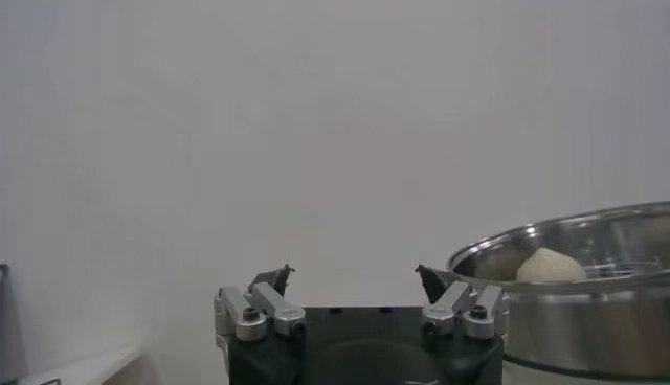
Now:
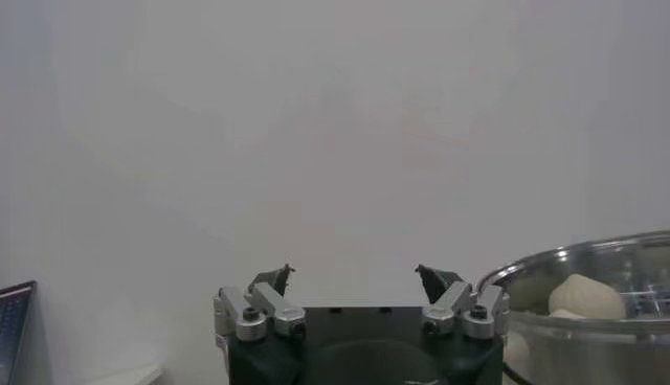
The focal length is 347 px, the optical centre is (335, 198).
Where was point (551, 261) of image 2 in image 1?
[521, 237]
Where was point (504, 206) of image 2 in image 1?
[479, 187]
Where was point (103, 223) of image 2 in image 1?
[76, 204]
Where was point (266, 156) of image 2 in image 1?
[245, 136]
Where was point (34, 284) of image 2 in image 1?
[4, 267]
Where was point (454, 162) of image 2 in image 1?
[432, 144]
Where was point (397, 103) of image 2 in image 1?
[376, 84]
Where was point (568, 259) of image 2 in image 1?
[537, 235]
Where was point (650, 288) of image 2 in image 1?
[610, 261]
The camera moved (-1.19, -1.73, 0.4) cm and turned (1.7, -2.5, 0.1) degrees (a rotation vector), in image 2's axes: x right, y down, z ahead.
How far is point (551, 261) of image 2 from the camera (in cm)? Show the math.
In image 1: (521, 237)
Lens distortion: small
Without the rotation = (521, 237) rotated by (-1.7, 2.5, -0.1) degrees = (542, 248)
Shift in y = 248 - 261 = -13 px
Pixels from centre = 248 - 198 = 50 px
Depth = (focal length * move down - pixels from centre * move ahead) / shift = (347 * (-1.73) - 50 * 0.4) / (-13) = (-600.31 - 20) / (-13) = -620.31 / (-13) = 47.7 cm
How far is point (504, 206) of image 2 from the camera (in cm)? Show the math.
In image 1: (479, 187)
Lens distortion: small
Without the rotation = (479, 187) rotated by (-1.7, 2.5, -0.1) degrees = (497, 197)
Shift in y = 197 - 206 = -9 px, too small to triangulate
Depth: about 68.1 cm
